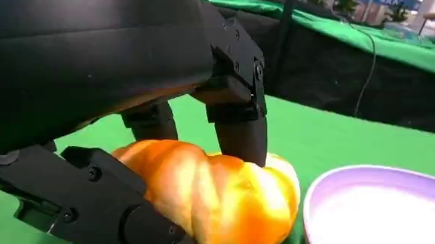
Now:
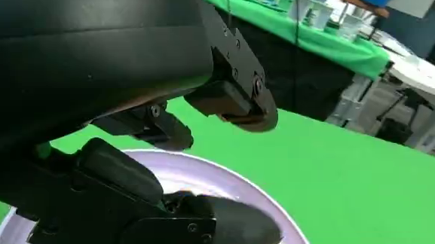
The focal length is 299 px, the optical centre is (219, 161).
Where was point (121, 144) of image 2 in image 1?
[330, 164]
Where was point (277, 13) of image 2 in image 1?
[429, 49]
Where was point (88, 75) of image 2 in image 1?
on the gripper
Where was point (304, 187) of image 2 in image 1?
out of view
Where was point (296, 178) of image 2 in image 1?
out of view
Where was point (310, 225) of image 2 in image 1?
out of view
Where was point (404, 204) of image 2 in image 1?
out of view
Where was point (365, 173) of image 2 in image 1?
out of view
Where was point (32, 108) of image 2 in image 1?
on the gripper
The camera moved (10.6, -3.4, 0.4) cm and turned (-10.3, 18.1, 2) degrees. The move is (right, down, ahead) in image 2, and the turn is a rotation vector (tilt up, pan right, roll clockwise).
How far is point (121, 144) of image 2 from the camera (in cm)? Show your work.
Same point in image 1: (330, 164)
Lens distortion: small
Corrected for the turn = (330, 164) rotated by (10.3, -18.1, -2) degrees = (231, 109)
Disparity in x = 231 − 121 = 110 px
Pixels from centre = 231 − 219 = 12 px
Depth = (focal length × move right − pixels from centre × move ahead) / disparity = (299 × 10.6 − 12 × 0.4) / 110 = (3169.4 − 4.8) / 110 = 3164.6 / 110 = 28.8 cm
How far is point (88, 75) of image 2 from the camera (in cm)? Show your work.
Same point in image 1: it moves with the camera, so can't triangulate
Estimated depth ≈ 5.8 cm
